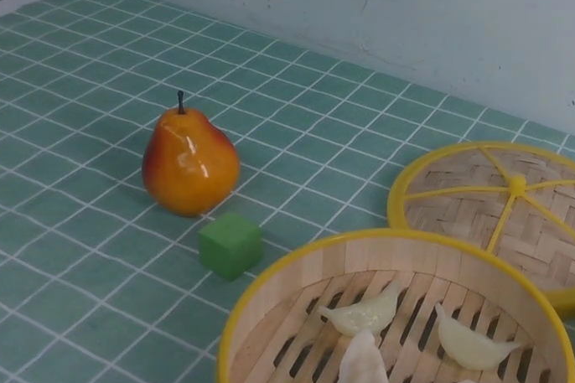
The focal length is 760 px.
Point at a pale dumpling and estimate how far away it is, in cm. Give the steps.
Position in the image: (360, 359)
Edges: (340, 364), (384, 364)
Apparent size = 384 − 340 = 44 px
Real size ≈ 2.9 cm
Distance = focal length × real size / apparent size = 760 × 2.9 / 44 = 50.1 cm
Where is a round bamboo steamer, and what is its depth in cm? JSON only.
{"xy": [498, 194], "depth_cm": 67.2}
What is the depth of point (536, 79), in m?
0.827
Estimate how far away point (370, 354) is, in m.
0.490
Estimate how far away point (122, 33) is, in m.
1.009
